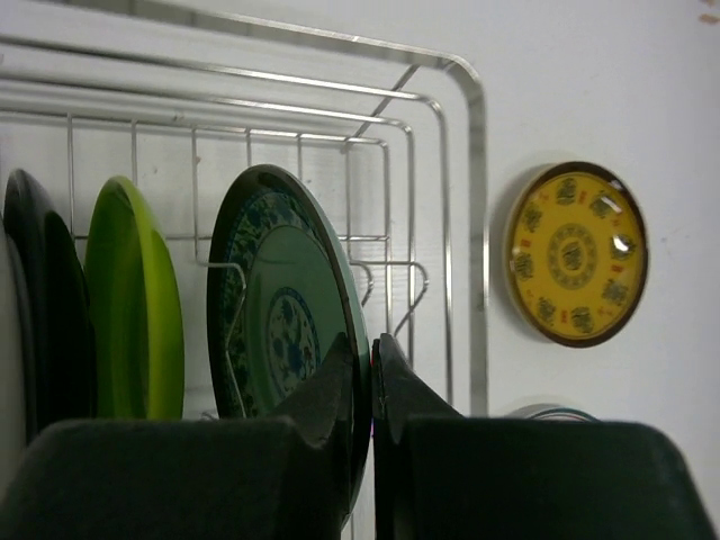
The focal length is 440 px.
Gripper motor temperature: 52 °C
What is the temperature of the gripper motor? The gripper motor is at 52 °C.
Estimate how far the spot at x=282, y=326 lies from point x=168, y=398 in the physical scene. around 6.0 cm
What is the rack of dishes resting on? A white surface
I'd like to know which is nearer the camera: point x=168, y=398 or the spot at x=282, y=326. point x=168, y=398
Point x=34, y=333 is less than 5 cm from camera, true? no
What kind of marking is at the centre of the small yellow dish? A round, ring-shaped design
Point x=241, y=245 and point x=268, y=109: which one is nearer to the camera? point x=241, y=245
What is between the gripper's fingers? The edge of a patterned plate
